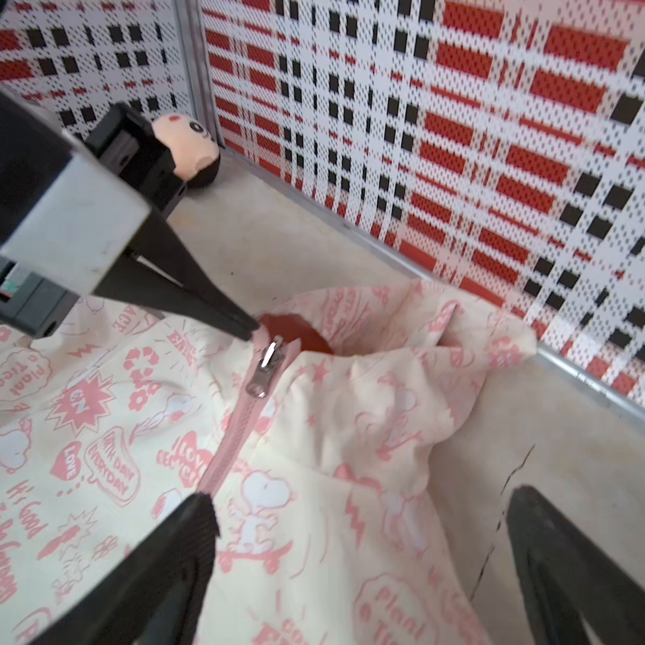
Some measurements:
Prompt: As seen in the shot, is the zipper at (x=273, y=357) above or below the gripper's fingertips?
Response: above

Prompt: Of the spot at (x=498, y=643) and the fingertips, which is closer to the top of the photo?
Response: the fingertips

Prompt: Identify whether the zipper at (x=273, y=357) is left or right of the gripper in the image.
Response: left

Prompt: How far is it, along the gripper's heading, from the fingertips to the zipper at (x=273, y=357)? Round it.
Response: roughly 13 centimeters

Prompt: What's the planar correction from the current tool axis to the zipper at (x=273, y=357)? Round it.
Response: left 5 centimeters / down 3 centimeters

